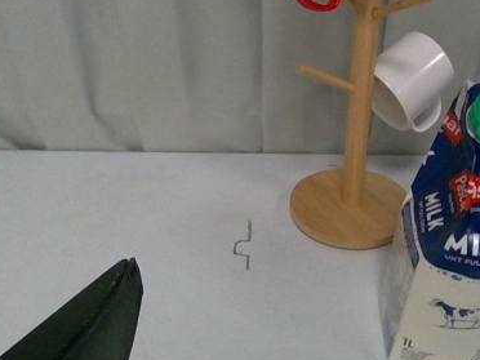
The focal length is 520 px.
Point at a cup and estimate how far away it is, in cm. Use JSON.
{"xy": [414, 71], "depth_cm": 45.3}
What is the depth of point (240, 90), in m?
0.56
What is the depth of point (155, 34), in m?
0.51
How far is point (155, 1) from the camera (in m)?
0.49
